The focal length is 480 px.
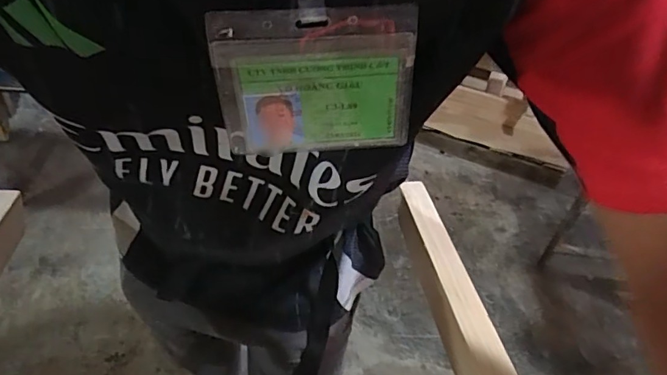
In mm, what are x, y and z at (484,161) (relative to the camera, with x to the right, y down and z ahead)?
(645, -114, 2074)

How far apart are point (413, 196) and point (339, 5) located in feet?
1.206

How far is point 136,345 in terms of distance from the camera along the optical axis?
1.332 meters

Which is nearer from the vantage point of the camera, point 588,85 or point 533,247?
point 588,85

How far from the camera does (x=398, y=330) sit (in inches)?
57.59

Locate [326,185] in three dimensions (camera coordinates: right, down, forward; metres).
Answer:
(-0.005, -0.001, 0.345)

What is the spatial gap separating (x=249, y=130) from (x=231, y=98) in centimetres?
2.1

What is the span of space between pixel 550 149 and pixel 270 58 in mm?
2086

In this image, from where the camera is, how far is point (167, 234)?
46.2 centimetres

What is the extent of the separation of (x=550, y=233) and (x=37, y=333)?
168.4cm

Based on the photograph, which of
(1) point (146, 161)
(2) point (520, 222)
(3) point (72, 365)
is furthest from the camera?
(2) point (520, 222)

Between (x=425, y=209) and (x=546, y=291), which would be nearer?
(x=425, y=209)

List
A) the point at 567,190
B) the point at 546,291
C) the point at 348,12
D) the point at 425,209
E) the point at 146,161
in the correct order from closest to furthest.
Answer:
the point at 348,12 < the point at 146,161 < the point at 425,209 < the point at 546,291 < the point at 567,190

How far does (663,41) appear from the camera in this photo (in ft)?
0.677

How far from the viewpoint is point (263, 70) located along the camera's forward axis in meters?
0.245

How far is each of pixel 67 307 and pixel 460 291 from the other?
1.332 meters

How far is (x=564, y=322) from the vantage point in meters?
1.500

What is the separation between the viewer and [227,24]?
0.751 ft

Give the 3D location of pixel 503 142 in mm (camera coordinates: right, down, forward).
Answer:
(729, -193, 2085)

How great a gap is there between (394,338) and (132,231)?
103.1cm

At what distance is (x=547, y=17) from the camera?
229mm

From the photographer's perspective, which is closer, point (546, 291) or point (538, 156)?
point (546, 291)

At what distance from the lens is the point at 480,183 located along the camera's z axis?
6.627ft
